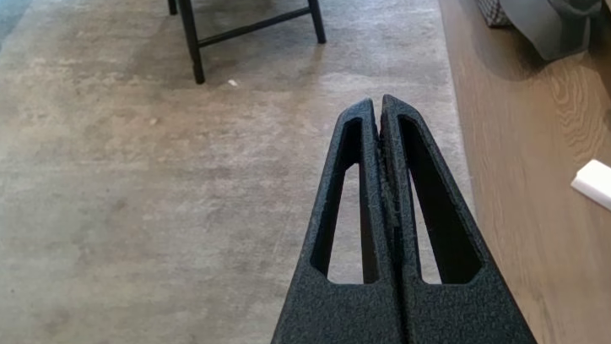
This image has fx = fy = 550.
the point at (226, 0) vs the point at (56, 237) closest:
The point at (56, 237)
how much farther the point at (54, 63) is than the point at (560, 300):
61 cm
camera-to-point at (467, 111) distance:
146 cm
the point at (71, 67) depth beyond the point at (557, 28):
27 cm
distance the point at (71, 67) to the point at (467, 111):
120 cm
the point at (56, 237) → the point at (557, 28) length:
139 cm
